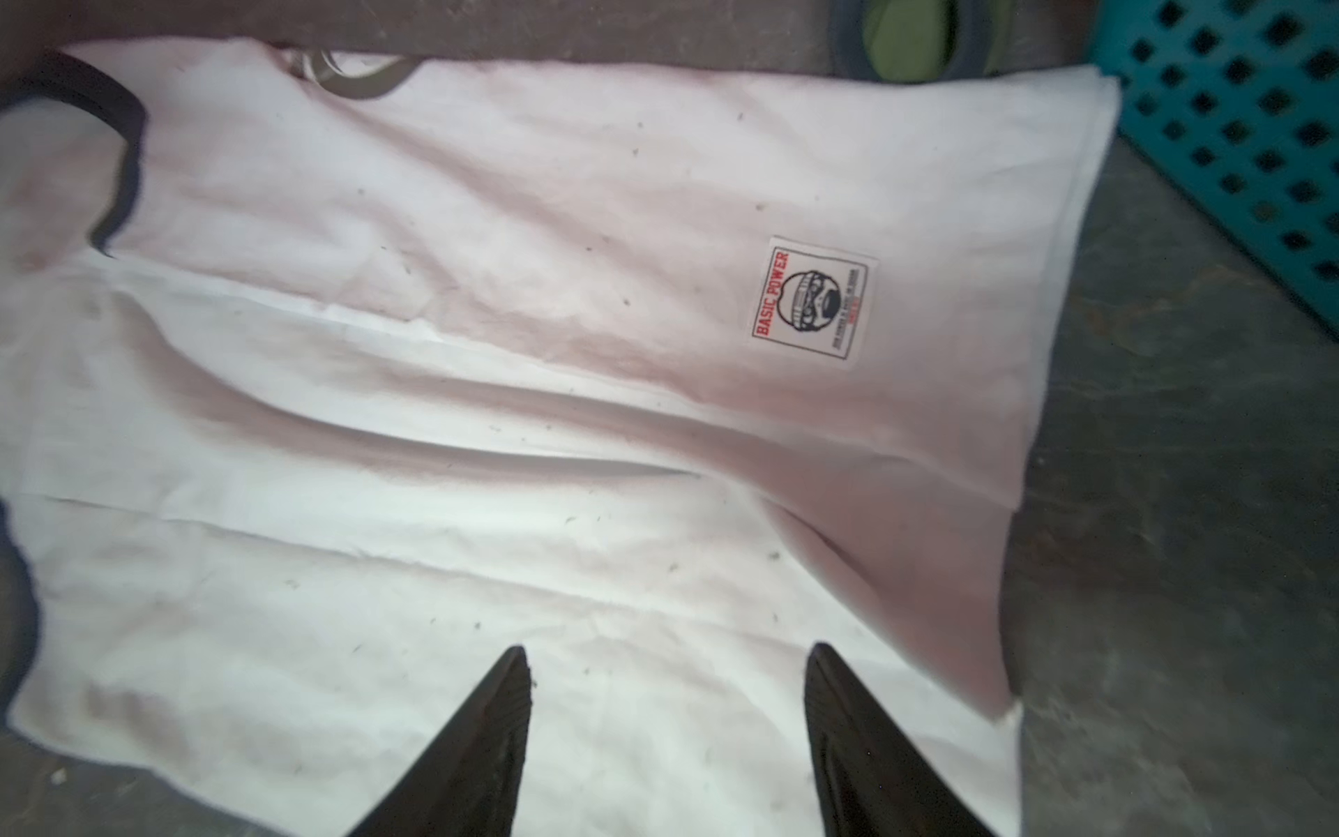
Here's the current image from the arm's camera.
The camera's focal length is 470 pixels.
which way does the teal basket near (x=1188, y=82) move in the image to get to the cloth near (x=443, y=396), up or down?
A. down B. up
A. down
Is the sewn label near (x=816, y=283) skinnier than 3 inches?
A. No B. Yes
B. Yes
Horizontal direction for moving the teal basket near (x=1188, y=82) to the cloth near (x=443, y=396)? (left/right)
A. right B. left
B. left
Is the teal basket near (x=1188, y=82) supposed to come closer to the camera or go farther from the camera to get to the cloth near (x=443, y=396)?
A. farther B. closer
A. farther
